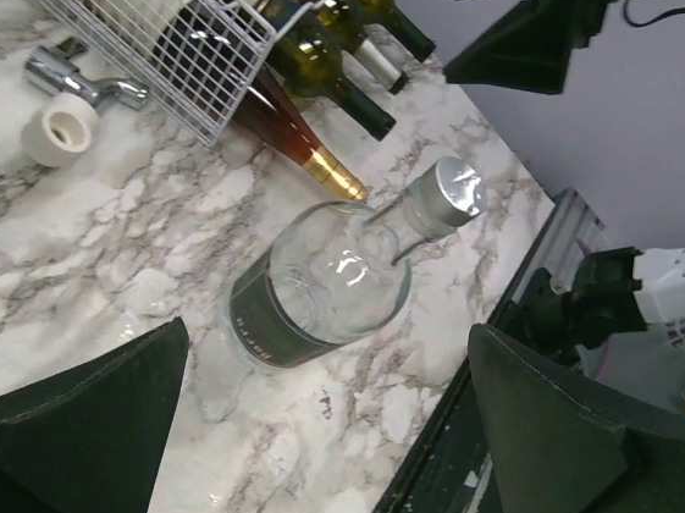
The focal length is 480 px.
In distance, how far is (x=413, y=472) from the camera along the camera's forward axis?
1.415 ft

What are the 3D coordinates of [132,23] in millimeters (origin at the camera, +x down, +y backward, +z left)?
(-191, -398, 172)

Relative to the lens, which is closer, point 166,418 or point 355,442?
point 166,418

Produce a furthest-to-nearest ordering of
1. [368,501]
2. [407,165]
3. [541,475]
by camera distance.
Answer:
[407,165] > [368,501] > [541,475]

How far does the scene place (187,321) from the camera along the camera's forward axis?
1.237ft

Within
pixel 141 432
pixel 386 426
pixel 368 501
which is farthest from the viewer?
pixel 386 426

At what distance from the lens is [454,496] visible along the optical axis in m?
0.443

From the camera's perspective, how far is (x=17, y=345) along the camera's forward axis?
31.3cm

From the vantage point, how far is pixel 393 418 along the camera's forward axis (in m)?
0.442

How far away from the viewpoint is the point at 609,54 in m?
0.648

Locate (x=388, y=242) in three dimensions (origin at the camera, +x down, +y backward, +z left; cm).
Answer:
(-0.7, -25.9, -2.5)

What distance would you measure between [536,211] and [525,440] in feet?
2.202

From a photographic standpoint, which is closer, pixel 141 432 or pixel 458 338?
pixel 141 432

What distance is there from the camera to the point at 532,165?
0.794 meters

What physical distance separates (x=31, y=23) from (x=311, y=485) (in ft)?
1.469

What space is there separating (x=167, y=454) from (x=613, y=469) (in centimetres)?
33.0

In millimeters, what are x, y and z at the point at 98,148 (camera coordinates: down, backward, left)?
(-88, -395, 200)

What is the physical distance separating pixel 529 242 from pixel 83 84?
56.3 cm

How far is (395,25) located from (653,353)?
0.621 m

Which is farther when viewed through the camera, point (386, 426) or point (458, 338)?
point (458, 338)

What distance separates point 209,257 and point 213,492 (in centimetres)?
18.5

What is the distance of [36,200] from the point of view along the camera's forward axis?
0.354 m

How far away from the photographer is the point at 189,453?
34.1 centimetres
